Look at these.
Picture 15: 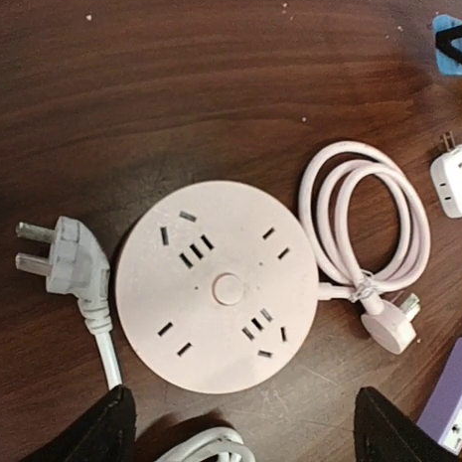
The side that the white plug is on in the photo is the right.
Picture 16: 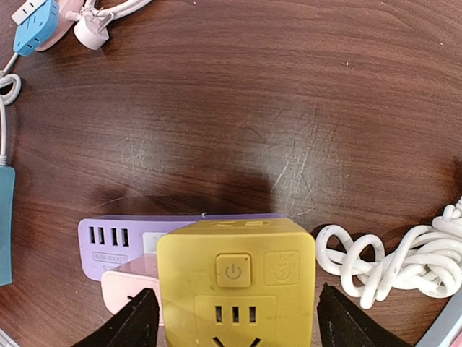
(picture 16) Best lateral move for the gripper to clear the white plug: right.
